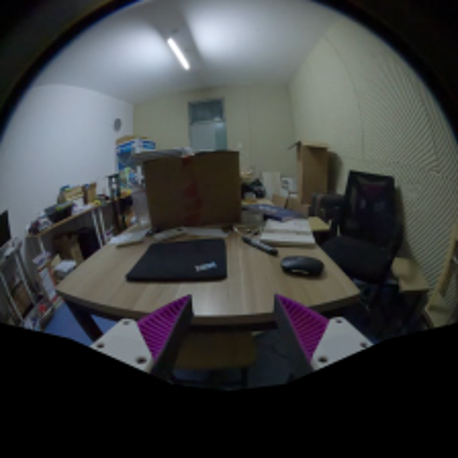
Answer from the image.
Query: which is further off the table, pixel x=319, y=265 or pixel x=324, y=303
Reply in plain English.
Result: Pixel x=319, y=265 is higher.
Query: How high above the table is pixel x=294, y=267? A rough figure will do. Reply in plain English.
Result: Its height is 16 mm.
